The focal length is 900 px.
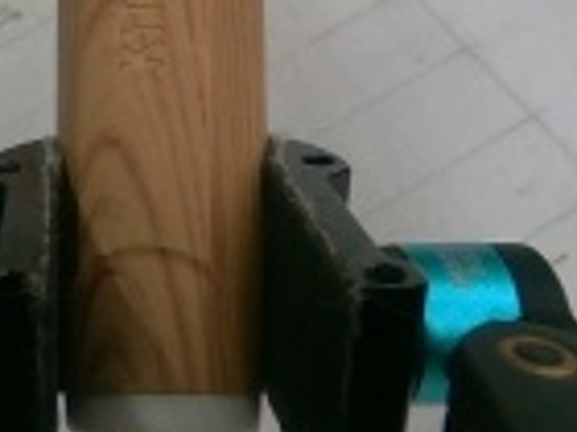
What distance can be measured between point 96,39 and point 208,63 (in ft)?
0.034

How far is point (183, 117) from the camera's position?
0.256 ft

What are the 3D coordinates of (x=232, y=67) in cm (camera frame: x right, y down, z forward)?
(-0.5, -1.3, 8.2)

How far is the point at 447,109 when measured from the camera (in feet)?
0.638

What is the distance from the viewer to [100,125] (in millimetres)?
77

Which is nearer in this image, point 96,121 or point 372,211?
point 96,121

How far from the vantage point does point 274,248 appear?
0.271 feet

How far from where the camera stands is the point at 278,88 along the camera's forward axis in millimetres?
195

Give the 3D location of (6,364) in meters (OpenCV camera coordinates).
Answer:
(-0.020, 0.011, 0.063)

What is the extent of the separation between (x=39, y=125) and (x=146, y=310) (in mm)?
124

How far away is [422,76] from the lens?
0.647ft

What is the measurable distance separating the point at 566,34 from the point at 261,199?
13.7 centimetres

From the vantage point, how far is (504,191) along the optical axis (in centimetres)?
18.7

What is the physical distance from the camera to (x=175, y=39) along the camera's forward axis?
79mm

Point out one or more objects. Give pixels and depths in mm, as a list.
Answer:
- handle [162,59]: 78 mm

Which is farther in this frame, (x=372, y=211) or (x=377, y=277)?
(x=372, y=211)
